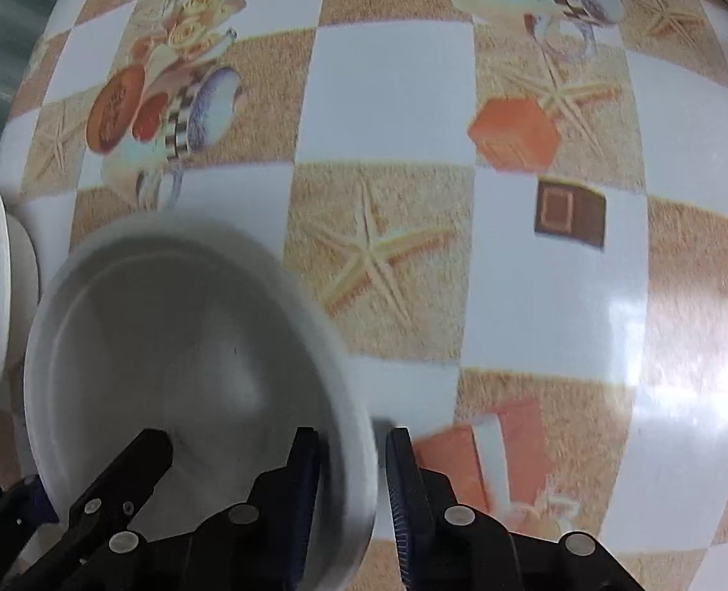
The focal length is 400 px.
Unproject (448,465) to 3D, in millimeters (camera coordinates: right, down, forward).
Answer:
(26, 51, 109)

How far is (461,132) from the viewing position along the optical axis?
4.64 inches

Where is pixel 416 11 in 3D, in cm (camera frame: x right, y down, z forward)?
(2.1, -11.3, 12.6)

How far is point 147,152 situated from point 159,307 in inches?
2.85

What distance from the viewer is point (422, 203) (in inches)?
4.64

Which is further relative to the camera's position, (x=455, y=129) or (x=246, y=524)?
(x=455, y=129)

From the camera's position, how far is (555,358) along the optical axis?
0.348 ft

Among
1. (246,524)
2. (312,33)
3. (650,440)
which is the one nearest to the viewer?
(246,524)

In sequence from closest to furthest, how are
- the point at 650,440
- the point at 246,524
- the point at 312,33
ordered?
the point at 246,524 → the point at 650,440 → the point at 312,33

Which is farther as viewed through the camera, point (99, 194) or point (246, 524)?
point (99, 194)

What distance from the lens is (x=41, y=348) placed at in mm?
108

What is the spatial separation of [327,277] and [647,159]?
11.8cm

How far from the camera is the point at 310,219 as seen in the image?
124mm

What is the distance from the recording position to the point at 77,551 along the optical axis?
0.058m

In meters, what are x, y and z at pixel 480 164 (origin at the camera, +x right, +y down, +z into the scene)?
(0.036, -0.042, 0.116)

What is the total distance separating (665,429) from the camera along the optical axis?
0.315 feet

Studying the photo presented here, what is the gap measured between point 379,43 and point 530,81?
56 millimetres

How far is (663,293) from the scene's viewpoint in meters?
0.101

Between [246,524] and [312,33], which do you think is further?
[312,33]

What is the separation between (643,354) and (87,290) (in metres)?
0.186

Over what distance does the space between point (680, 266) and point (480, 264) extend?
7.2cm

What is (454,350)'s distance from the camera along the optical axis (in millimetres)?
112

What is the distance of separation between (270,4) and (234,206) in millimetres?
102
